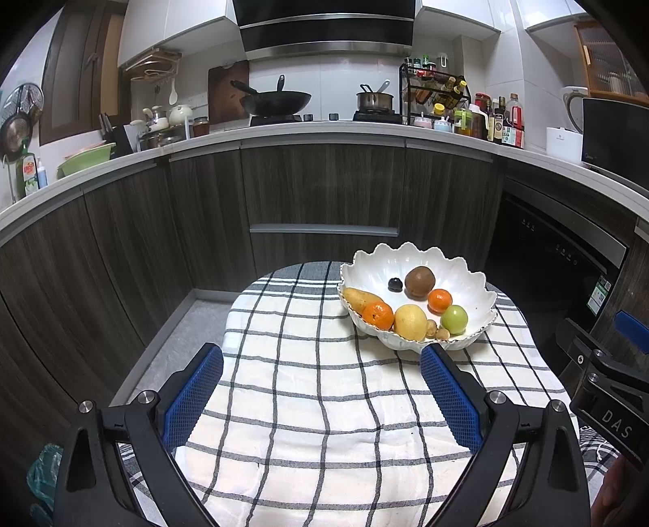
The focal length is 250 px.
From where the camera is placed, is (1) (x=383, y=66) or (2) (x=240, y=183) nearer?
(2) (x=240, y=183)

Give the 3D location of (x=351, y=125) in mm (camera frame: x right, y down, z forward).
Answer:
(97, -495, 715)

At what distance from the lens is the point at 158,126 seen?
1075 millimetres

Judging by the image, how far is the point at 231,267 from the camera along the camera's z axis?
1097mm

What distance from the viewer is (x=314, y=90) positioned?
1.103 meters

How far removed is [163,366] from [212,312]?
39.4 cm

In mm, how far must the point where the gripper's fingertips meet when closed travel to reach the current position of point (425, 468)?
227

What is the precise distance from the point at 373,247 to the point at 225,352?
0.738 meters

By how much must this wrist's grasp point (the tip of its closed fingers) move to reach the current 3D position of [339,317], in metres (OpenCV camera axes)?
(0.031, 0.039, 0.306)

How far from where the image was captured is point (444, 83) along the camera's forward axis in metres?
0.833

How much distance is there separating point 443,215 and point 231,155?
84.0 centimetres

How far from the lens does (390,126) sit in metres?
0.698

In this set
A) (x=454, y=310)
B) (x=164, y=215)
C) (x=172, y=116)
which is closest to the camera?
(x=454, y=310)

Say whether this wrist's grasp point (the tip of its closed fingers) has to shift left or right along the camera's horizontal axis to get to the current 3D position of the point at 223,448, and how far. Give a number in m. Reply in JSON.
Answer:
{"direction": "left", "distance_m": 0.116}

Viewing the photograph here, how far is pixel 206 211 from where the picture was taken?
0.952m

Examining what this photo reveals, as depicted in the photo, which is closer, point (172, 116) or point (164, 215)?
point (164, 215)

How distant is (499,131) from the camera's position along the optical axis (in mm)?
730

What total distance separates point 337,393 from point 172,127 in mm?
1575

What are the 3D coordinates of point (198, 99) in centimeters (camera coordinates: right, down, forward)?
(-76.7, -110.1, 112.3)

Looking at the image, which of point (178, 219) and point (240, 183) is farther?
point (178, 219)

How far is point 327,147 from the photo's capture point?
0.782m

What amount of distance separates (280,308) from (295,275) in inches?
4.41

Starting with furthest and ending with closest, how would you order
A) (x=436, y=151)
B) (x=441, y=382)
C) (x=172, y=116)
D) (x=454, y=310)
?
(x=172, y=116), (x=436, y=151), (x=454, y=310), (x=441, y=382)

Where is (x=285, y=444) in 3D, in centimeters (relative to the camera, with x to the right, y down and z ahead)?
(-4.2, 19.5, 23.8)

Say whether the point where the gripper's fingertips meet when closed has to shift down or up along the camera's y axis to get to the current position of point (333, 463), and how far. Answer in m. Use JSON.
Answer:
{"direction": "down", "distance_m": 0.171}

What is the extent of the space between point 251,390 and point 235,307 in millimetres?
198

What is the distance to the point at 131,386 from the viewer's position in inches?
27.85
